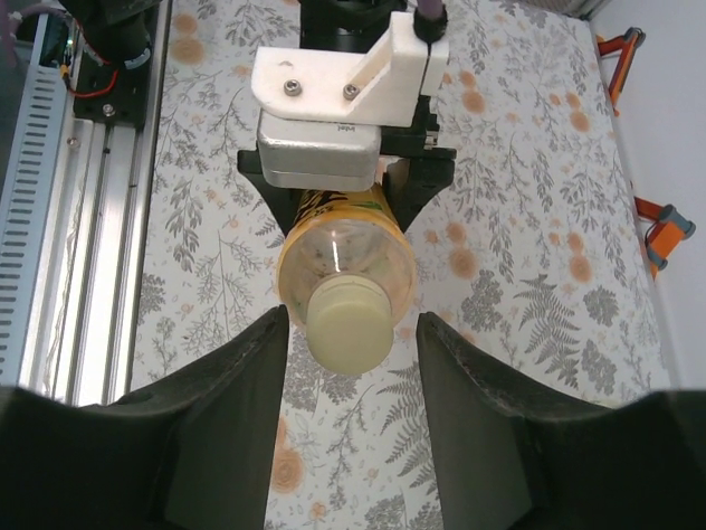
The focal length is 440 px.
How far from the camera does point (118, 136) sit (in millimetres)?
488

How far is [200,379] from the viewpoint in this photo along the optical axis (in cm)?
8.7

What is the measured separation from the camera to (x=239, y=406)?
88 mm

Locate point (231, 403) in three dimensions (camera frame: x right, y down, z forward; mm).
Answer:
(-23, 26, 83)

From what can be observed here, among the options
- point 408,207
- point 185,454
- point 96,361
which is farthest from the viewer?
point 96,361

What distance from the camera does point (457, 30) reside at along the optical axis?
2.282 feet

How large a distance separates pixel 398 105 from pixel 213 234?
38.6cm

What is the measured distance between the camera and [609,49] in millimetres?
802

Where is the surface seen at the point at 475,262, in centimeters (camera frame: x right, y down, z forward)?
(16.2, -0.4, 57.9)

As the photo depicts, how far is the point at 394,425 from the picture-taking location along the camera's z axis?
1.595 feet

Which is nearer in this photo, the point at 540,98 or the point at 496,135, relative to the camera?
the point at 496,135

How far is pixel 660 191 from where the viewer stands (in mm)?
697

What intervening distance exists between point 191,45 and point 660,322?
0.77 metres

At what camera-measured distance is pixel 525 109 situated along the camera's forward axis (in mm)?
691

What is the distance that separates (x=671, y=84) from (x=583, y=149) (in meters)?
0.17

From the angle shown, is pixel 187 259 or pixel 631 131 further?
pixel 631 131

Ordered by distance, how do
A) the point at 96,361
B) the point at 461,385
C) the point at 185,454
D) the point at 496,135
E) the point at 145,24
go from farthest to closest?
the point at 496,135 → the point at 145,24 → the point at 96,361 → the point at 461,385 → the point at 185,454

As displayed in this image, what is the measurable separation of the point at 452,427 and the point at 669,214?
76.6cm

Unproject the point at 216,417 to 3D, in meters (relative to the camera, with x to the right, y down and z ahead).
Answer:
(-0.023, 0.026, 0.074)

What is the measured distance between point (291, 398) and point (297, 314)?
306 millimetres

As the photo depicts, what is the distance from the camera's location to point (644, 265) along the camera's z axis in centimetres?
67.3

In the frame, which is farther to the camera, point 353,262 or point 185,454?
point 353,262

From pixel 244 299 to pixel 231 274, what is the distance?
1.20 inches
